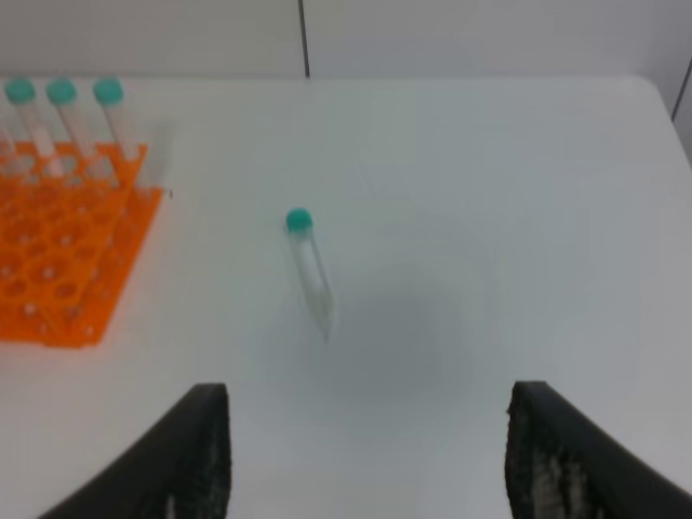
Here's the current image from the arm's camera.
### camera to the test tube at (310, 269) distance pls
Roughly 52.5 cm.

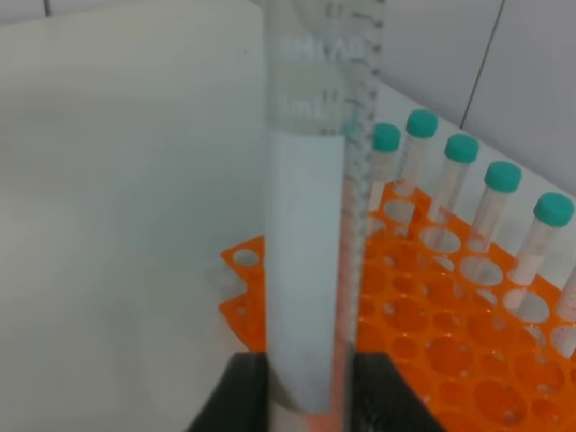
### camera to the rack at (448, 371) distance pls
Roughly 38.4 cm.

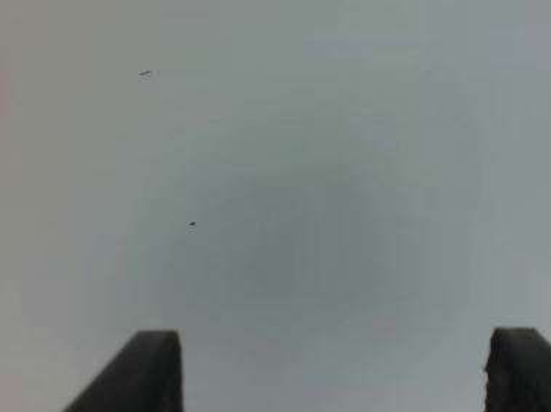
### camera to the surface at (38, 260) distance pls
Roughly 45.8 cm.

